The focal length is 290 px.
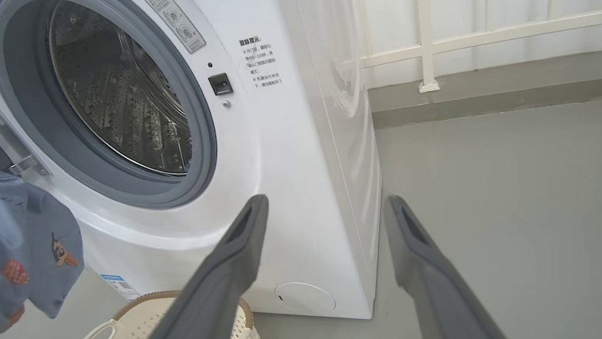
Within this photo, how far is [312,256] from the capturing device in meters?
0.429

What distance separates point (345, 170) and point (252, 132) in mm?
137

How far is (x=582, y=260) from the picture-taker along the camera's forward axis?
46.3cm

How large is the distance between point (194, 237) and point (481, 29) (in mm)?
1009

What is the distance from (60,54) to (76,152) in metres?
0.158

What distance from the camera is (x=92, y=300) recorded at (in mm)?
745

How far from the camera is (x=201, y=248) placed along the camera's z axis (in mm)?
480

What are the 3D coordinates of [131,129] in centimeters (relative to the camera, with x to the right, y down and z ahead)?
(-31.7, -7.5, 55.4)

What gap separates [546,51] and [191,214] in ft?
3.871

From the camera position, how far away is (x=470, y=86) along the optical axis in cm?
92.1

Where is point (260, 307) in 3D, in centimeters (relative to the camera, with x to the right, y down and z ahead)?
(-7.7, 26.3, 57.0)

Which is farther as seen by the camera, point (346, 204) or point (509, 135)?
point (509, 135)

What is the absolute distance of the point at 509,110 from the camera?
0.858 metres

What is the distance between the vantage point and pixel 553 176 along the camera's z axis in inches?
24.28

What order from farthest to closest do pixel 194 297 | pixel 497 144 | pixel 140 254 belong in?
pixel 497 144
pixel 140 254
pixel 194 297

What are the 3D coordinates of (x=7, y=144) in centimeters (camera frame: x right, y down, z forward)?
(-45.7, -3.8, 45.2)

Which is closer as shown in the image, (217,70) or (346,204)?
(217,70)

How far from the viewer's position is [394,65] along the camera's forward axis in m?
1.008

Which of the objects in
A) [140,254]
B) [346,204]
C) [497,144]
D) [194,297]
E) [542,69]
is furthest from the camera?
[542,69]

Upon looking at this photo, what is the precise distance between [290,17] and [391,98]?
2.740 feet

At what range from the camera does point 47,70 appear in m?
0.449

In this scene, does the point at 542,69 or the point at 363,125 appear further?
the point at 542,69

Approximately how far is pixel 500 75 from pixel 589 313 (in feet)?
2.569
